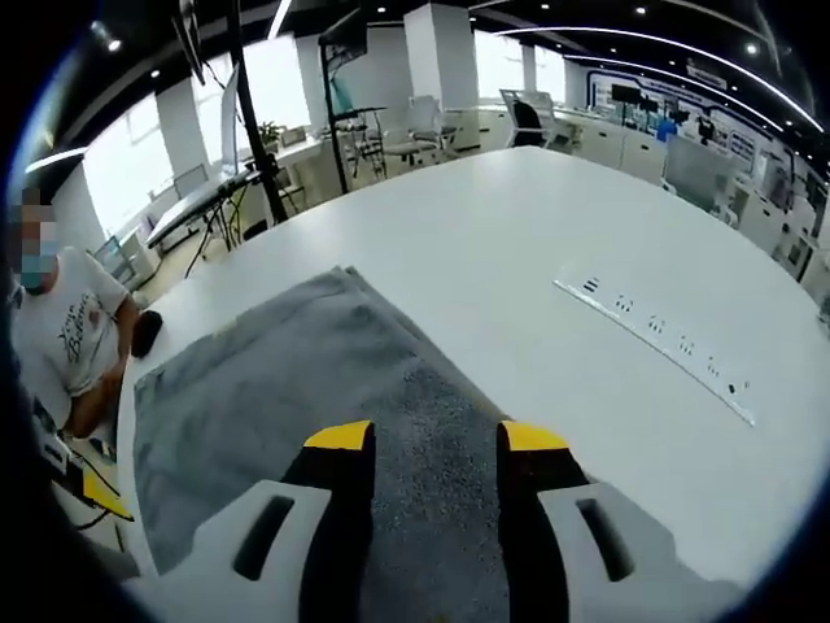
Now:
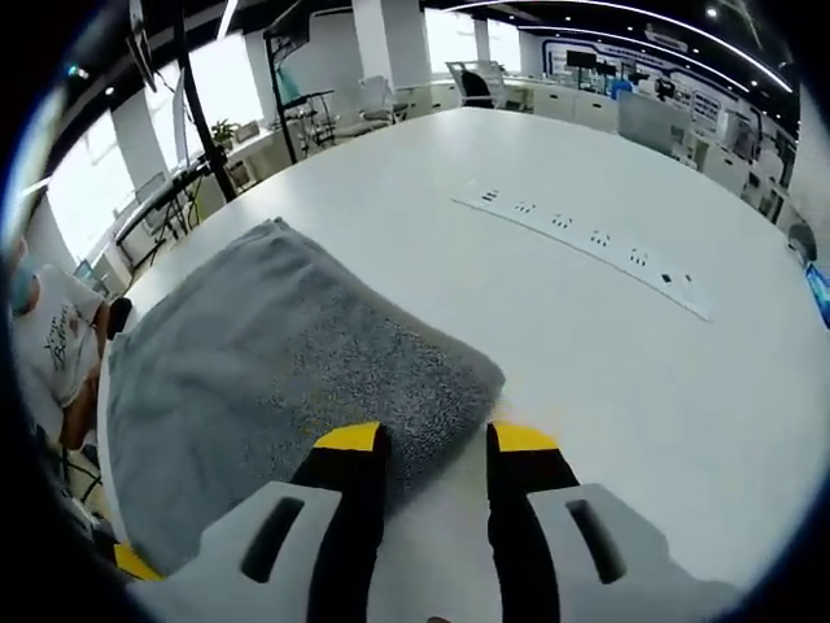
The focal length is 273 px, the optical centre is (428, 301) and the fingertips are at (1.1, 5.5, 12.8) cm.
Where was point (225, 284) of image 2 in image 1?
[287, 340]
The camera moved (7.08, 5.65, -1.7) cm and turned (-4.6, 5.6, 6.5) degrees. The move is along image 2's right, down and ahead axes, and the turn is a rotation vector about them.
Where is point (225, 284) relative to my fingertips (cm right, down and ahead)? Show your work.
In image 1: (287, 340)
Lens distortion: too large to triangulate
Estimated depth ≈ 23.7 cm
Right of the camera ≈ -22.3 cm
Down from the camera ≈ -1.8 cm
Offset = (right, down, depth) - fingertips = (-22.3, -1.8, 23.7) - (1.1, 5.5, 12.8) = (-23.4, -7.3, 10.9) cm
Would closing now pinch that exact spot? no
